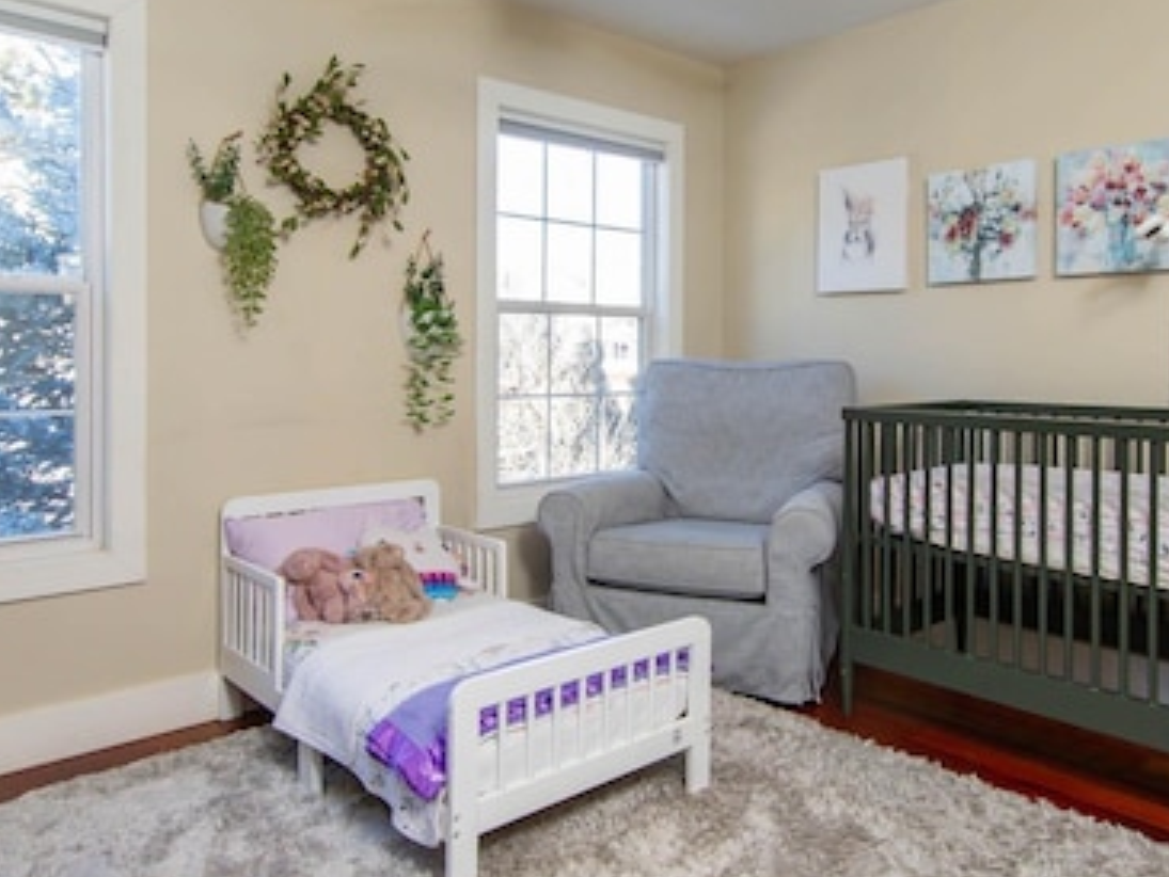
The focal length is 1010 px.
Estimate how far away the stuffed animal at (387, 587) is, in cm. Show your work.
Endpoints: (388, 541), (388, 623)
Real size: about 21.8 cm
Size in the image = 623 - 541 = 82 px
Distance = focal length * real size / size in the image = 1010 * 21.8 / 82 = 268.5 cm
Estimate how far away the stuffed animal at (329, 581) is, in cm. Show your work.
Endpoints: (284, 585), (367, 585)
Real size: about 21.8 cm
Size in the image = 367 - 284 = 83 px
Distance = focal length * real size / size in the image = 1010 * 21.8 / 83 = 265.3 cm
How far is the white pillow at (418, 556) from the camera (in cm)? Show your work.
Endpoints: (372, 530), (456, 587)
Real size: about 30.7 cm
Size in the image = sqrt((456 - 372)^2 + (587 - 530)^2) = 102 px
Distance = focal length * real size / size in the image = 1010 * 30.7 / 102 = 304.0 cm
